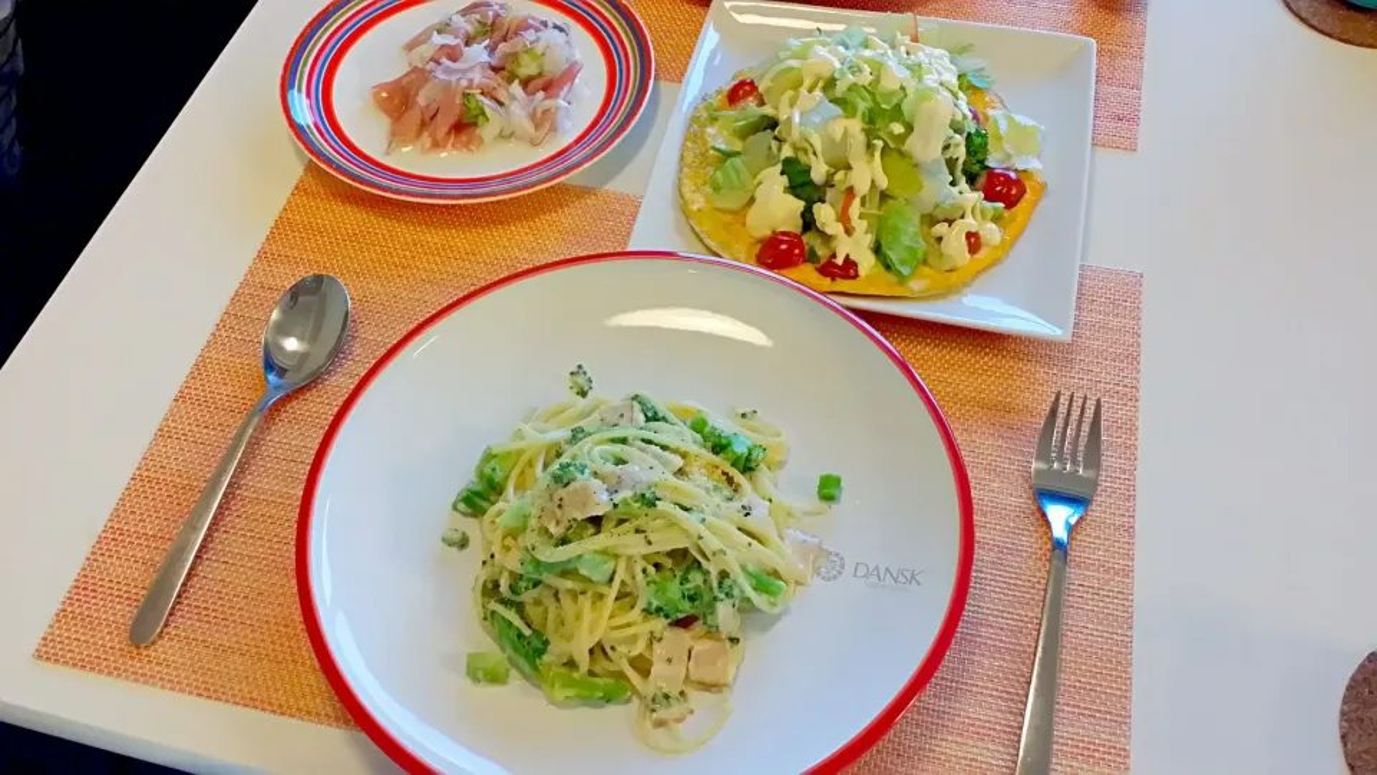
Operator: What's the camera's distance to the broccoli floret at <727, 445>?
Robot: 0.596 m.
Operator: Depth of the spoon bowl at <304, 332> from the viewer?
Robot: 0.670 m.
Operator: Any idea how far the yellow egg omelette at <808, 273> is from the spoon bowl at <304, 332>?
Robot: 0.231 m.
